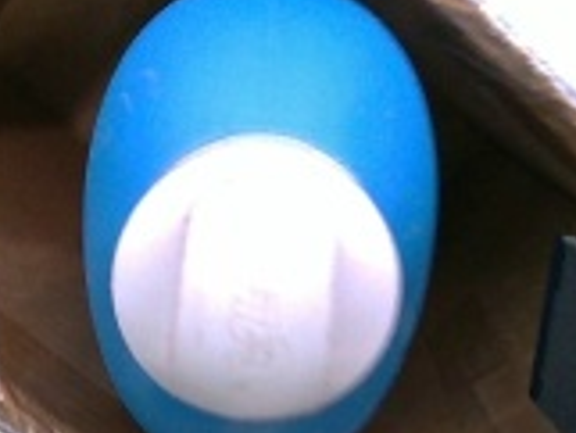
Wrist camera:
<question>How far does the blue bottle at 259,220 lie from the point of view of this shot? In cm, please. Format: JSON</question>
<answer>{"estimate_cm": 10.1}</answer>
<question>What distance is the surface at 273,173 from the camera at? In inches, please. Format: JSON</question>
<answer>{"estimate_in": 3.9}</answer>
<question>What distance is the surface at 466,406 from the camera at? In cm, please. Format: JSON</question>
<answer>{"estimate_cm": 16.6}</answer>
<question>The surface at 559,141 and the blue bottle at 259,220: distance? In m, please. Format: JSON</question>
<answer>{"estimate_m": 0.055}</answer>
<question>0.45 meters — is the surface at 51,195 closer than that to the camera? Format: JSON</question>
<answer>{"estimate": true}</answer>
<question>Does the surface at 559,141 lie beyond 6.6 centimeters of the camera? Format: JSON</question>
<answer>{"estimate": true}</answer>
